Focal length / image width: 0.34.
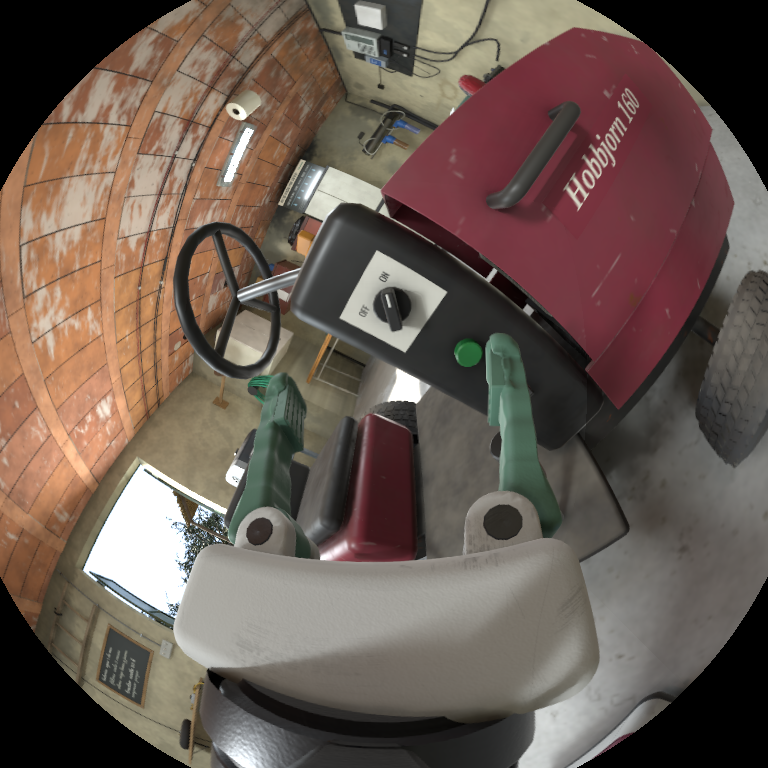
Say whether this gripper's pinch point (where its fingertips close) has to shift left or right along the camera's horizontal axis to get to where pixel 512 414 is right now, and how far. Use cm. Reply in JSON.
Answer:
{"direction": "right", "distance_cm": 4.1}

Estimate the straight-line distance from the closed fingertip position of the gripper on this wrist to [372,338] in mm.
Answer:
131

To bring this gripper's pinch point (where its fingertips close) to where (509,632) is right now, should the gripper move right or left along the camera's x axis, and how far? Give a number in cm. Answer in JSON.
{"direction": "right", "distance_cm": 1.6}

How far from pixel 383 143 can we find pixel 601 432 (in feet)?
13.779

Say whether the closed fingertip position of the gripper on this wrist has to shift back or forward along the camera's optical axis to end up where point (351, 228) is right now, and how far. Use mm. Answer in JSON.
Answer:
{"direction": "forward", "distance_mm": 62}

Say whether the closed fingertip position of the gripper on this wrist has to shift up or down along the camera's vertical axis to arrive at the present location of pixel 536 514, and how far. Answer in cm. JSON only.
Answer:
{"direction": "down", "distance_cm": 3.5}

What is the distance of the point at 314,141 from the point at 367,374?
12.627 feet

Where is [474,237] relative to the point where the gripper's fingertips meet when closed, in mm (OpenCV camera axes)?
(71, -114, 43)

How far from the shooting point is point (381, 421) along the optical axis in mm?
854

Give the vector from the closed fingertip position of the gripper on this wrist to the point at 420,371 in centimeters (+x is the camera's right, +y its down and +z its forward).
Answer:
(3.7, -0.9, 14.5)

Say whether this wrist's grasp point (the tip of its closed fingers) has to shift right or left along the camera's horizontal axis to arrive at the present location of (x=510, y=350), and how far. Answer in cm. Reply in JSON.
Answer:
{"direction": "right", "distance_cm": 5.4}

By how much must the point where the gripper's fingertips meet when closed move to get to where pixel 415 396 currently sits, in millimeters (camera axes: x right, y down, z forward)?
(235, 99, 1806)

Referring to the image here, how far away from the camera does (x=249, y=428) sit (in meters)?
3.161

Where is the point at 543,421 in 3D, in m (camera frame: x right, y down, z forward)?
(0.225, 0.053, 0.315)

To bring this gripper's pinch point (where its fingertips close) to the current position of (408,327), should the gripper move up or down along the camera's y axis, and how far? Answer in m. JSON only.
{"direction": "up", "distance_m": 0.051}

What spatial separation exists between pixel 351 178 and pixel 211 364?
340.5 centimetres

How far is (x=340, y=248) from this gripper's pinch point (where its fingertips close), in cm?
14.4

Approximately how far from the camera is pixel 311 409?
3.488m

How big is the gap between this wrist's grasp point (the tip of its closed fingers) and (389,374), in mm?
2760

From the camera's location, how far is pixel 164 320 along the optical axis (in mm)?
2002
